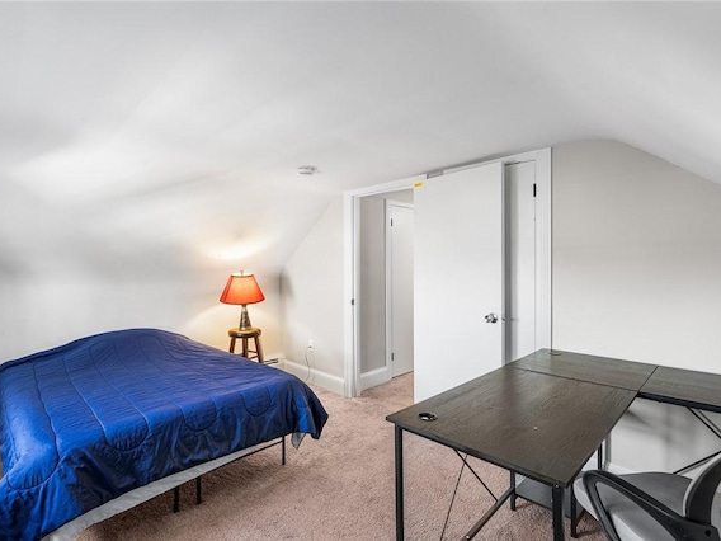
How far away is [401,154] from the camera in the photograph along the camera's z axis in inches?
103

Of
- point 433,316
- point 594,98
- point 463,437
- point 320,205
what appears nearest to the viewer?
point 463,437

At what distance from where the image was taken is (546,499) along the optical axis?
1958 mm

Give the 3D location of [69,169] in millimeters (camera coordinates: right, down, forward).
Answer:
(-1740, -602, 2230)

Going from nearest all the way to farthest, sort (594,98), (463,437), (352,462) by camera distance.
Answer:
(463,437)
(594,98)
(352,462)

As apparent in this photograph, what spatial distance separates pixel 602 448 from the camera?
2.28 metres

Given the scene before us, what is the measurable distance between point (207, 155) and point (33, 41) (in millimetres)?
1141

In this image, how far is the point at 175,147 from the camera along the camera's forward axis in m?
2.17

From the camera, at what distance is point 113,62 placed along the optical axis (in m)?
1.36

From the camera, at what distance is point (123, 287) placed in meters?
3.47

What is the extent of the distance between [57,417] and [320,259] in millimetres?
2633

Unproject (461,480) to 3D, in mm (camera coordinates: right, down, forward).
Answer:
(599, 1255, 2315)

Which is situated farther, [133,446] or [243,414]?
[243,414]

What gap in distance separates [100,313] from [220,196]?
5.03 feet

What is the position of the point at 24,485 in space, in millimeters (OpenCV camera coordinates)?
(-1290, 826, 1429)

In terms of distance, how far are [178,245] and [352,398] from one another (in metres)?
2.20

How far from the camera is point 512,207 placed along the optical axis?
2773 millimetres

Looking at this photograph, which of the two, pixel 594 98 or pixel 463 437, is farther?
pixel 594 98

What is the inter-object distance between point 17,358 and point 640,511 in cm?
397

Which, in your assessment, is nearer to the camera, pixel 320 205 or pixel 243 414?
pixel 243 414

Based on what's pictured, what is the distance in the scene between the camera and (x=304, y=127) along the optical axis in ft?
6.76

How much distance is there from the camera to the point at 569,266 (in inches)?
98.7

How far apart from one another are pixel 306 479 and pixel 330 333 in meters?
1.77
